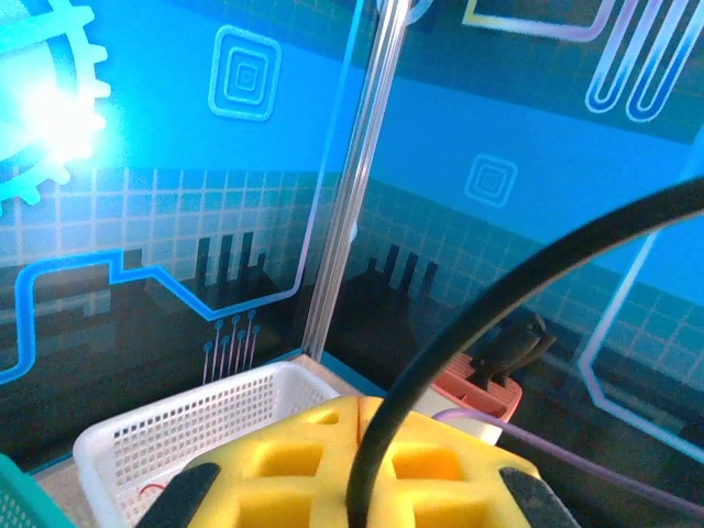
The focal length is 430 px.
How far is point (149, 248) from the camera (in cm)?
58.3
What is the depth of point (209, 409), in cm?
63.2
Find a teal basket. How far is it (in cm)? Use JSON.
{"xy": [28, 506], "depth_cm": 42.1}
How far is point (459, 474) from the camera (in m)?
0.065
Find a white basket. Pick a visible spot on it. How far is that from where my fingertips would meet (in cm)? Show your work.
Where the fingertips would meet: at (357, 420), depth ≈ 9.3 cm
White basket: at (135, 450), depth ≈ 55.8 cm
Ahead = object depth − fingertip depth = 55.8 − 9.3 = 46.5 cm
Right of the fingertips ≈ -28.5 cm
Down from the fingertips ≈ 21.2 cm
Distance = √(ahead² + right² + down²) = √(46.5² + (-28.5)² + 21.2²) = 58.5 cm
